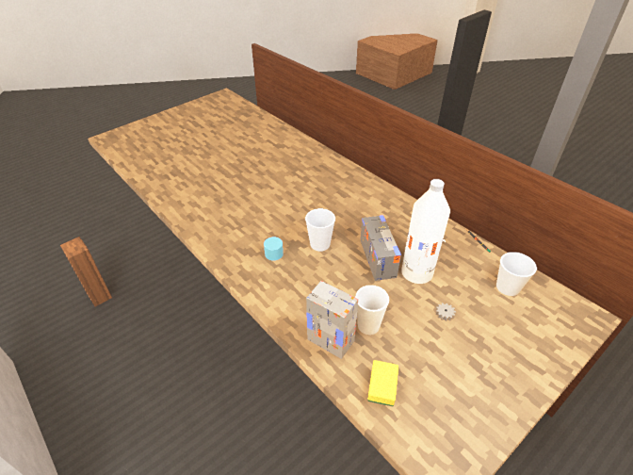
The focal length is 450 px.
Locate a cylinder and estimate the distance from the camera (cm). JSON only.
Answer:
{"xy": [273, 249], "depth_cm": 128.6}

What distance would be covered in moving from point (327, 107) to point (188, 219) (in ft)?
2.751

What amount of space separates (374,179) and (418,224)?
1.704ft

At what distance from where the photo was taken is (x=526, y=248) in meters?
1.501

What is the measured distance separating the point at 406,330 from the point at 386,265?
18.3cm

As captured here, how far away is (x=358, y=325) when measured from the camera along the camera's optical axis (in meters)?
1.132

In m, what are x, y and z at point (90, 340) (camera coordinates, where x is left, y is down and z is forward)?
(1.045, 0.477, 2.015)

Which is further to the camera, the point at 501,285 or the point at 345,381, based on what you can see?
the point at 501,285

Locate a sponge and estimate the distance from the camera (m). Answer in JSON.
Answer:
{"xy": [383, 383], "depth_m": 0.998}

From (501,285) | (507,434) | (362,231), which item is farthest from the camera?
(362,231)

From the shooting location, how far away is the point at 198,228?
4.655 ft

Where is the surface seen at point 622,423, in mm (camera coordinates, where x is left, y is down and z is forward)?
(-1165, 711, 1764)

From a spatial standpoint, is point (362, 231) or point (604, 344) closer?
point (362, 231)

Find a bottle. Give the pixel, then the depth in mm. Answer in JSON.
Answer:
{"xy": [426, 235], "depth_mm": 1128}

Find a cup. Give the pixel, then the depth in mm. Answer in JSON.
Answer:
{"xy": [320, 234], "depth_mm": 1284}

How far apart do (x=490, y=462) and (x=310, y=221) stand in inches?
29.35

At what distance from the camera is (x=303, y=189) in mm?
1565

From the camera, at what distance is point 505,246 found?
5.122 feet

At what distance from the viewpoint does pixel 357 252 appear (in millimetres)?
1341

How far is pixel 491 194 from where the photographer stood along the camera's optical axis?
1.505 m

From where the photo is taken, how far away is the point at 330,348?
1076mm
